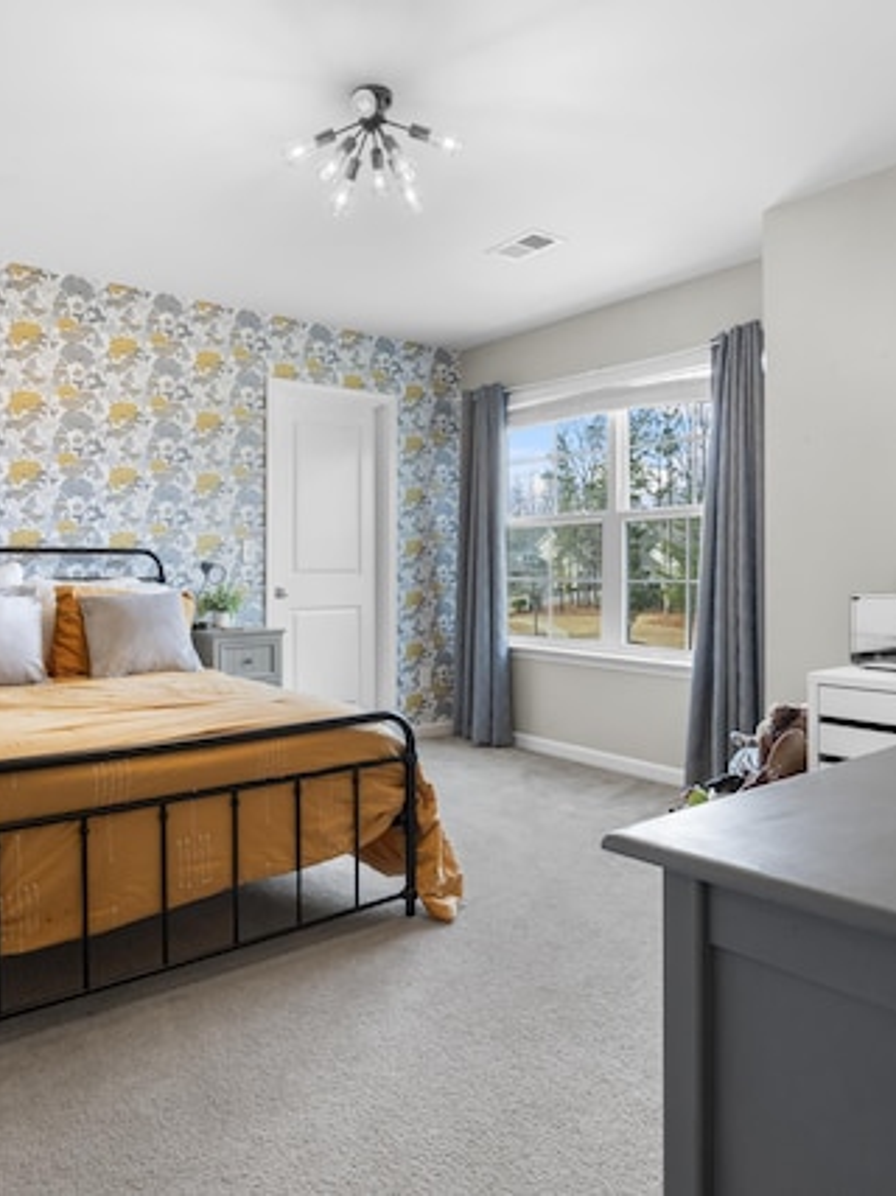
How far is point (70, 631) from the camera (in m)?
3.70
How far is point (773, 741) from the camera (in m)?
3.17
